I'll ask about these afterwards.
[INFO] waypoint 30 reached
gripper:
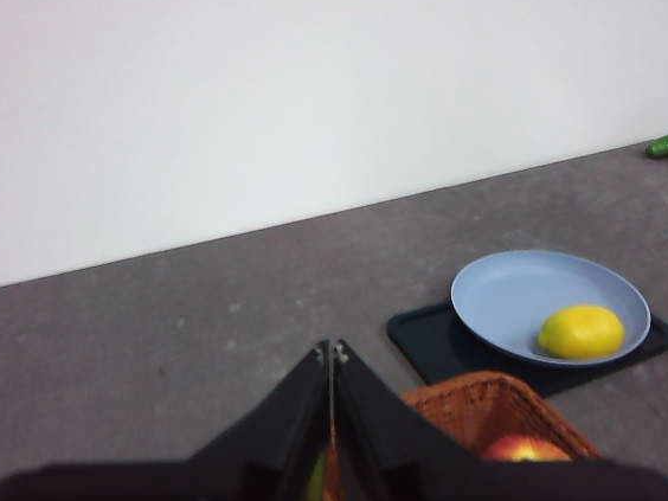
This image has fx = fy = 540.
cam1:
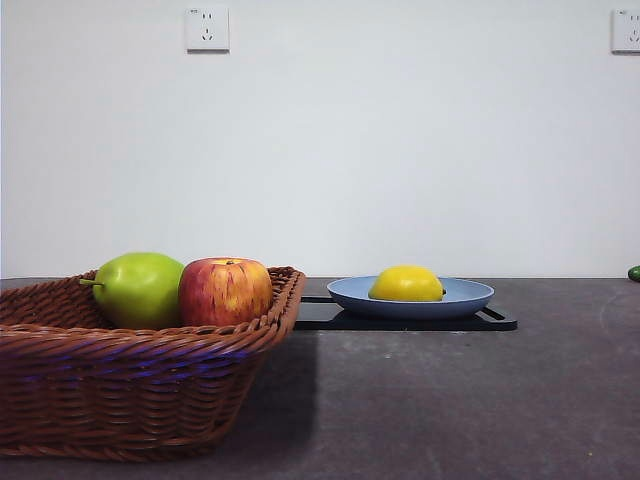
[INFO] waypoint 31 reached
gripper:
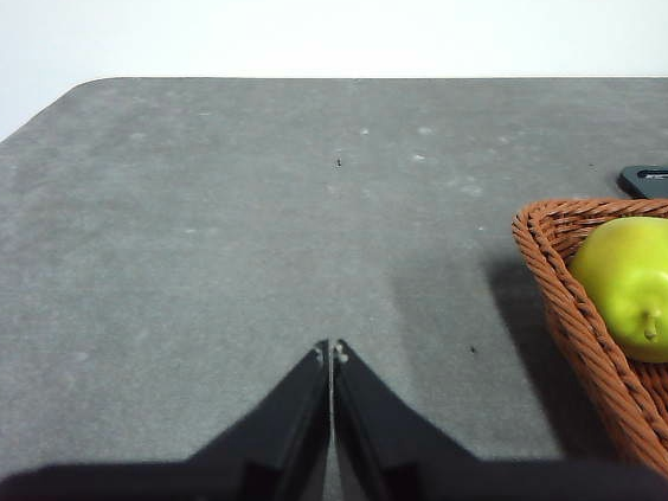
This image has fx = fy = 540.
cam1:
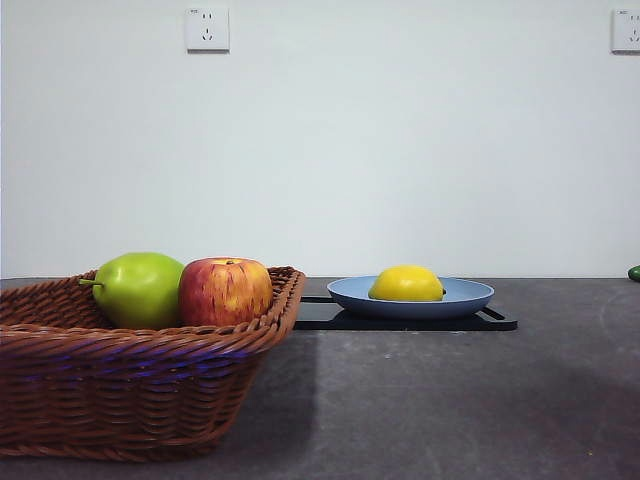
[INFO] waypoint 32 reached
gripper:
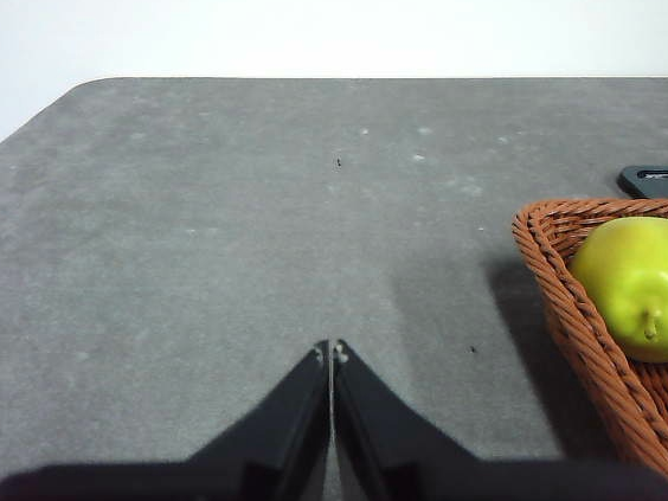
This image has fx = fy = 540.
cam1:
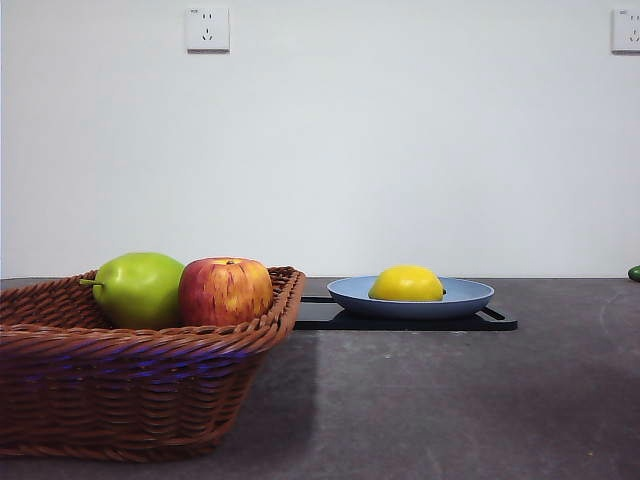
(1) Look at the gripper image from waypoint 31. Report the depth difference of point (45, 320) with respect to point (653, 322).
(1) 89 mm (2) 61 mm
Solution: 1
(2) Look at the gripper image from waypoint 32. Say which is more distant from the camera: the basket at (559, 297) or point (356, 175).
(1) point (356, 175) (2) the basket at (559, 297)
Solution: 1
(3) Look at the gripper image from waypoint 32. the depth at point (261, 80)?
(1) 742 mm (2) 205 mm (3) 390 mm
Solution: 1
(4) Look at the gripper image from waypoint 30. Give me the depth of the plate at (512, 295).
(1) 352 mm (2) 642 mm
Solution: 2
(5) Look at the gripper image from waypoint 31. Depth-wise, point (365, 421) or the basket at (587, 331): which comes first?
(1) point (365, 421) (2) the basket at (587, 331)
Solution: 1
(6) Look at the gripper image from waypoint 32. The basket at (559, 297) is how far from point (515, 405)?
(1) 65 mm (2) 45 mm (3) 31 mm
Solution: 1
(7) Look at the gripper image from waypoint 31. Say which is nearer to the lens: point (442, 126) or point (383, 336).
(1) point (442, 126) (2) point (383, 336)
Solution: 2
